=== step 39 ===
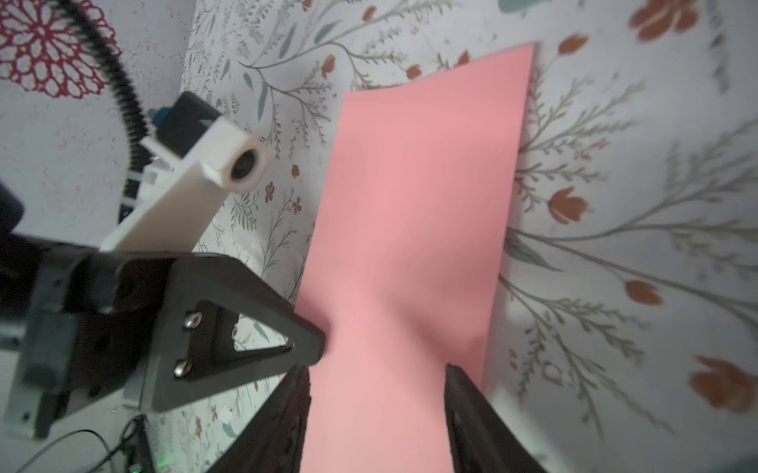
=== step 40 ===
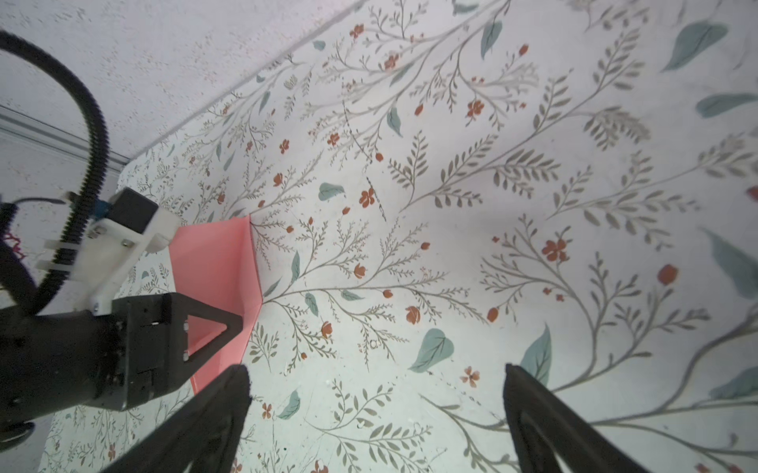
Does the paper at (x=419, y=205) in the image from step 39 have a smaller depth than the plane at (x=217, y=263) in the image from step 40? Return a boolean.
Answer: True
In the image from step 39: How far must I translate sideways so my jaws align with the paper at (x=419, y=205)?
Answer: Right 2.2 cm
